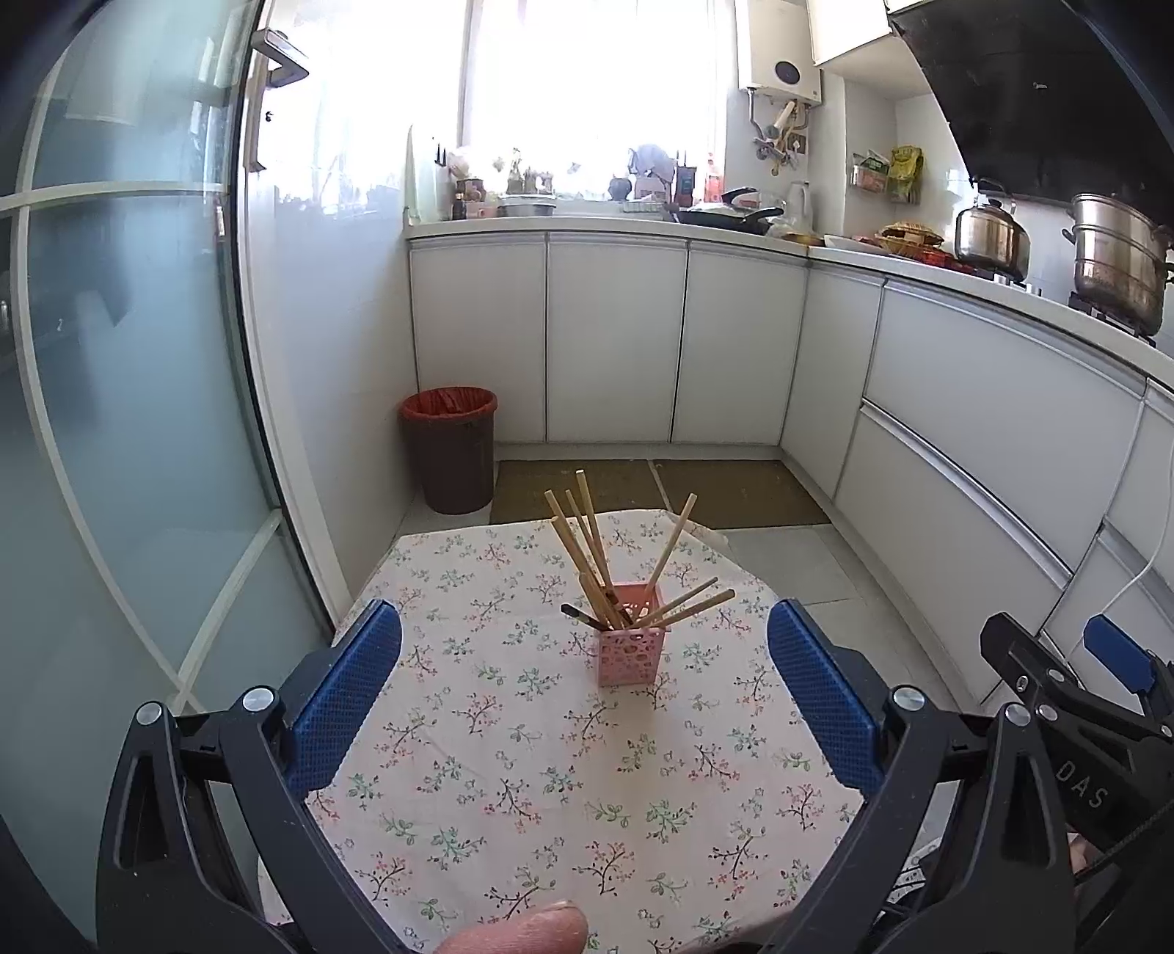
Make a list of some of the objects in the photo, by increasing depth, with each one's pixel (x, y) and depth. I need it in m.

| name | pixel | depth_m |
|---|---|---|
| pink plastic basket | [630, 656] | 0.461 |
| brown trash can | [448, 431] | 1.095 |
| green plastic bag | [903, 183] | 1.098 |
| black frying pan | [723, 215] | 1.237 |
| brown floor mat | [521, 486] | 1.369 |
| brown floor mat | [731, 494] | 1.370 |
| red bottle | [713, 189] | 1.540 |

